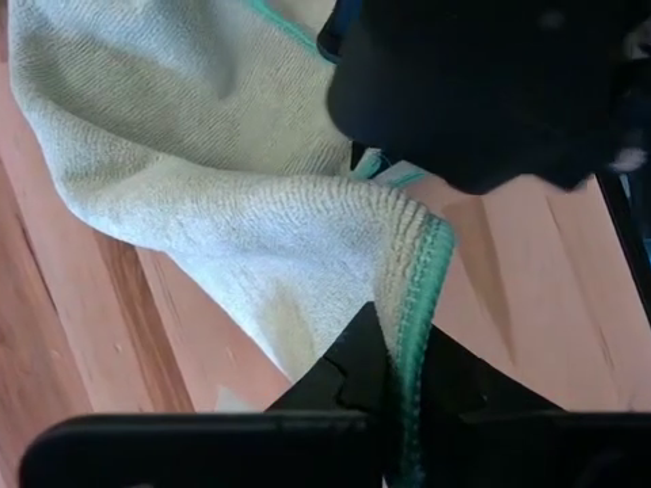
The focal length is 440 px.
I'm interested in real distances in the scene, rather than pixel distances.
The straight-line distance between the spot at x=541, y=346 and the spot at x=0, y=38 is 368 millimeters.
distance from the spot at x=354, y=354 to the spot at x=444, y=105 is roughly 68 millimeters
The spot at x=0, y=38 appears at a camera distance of 236 millimeters.
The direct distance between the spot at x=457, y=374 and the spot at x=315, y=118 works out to 217 millimeters.
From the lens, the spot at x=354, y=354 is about 75 millimeters away.
